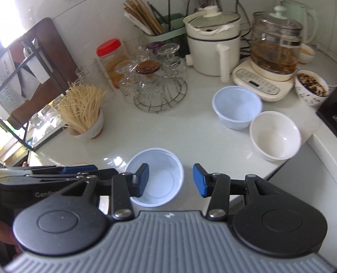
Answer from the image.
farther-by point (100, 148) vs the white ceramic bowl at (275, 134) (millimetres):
103
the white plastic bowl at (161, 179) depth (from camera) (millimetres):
332
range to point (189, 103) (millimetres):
436
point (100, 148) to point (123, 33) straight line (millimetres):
422
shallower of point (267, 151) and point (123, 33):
point (267, 151)
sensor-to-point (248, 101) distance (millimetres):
364
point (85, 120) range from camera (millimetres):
407
